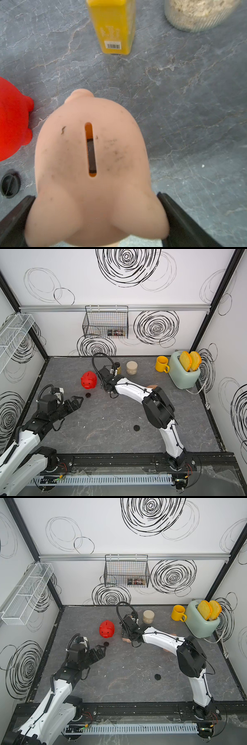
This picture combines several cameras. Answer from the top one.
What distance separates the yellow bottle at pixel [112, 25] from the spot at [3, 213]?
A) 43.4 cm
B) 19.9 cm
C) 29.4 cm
C

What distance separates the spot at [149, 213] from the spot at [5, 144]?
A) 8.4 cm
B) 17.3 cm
B

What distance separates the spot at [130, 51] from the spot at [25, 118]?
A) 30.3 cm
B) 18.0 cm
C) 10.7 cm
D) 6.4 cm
B

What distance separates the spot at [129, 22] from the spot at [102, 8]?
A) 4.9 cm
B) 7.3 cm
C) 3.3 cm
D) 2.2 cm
C

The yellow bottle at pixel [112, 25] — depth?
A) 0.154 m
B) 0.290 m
A

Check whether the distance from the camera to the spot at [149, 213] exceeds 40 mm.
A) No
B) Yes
B

